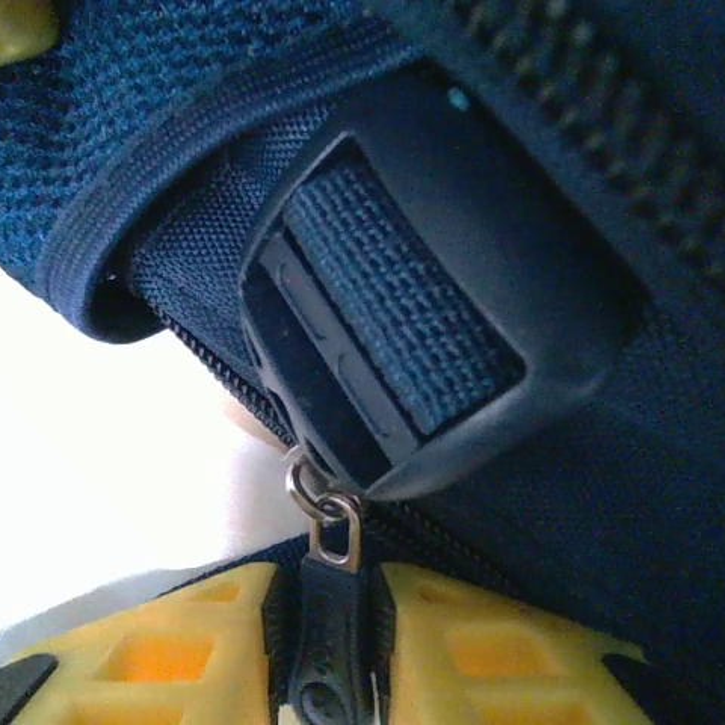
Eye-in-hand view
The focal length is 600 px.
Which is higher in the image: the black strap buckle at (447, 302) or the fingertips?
the black strap buckle at (447, 302)

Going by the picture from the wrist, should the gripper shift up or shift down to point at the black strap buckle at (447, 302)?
up

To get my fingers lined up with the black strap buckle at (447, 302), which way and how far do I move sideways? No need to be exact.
10mm right

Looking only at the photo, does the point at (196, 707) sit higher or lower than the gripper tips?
lower

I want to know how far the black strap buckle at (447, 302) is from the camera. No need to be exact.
52mm

